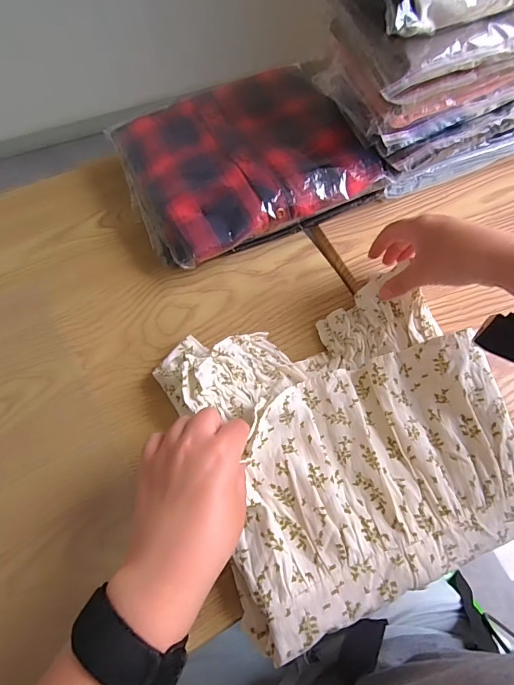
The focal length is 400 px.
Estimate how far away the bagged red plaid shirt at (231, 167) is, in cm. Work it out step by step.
Opposite edges: (135, 204), (345, 119)
Real size ~ 28.2 cm
Size in the image = sqrt((345 - 135)**2 + (204 - 119)**2) = 227 px
Depth = focal length * real size / size in the image = 400 * 28.2 / 227 = 49.7 cm
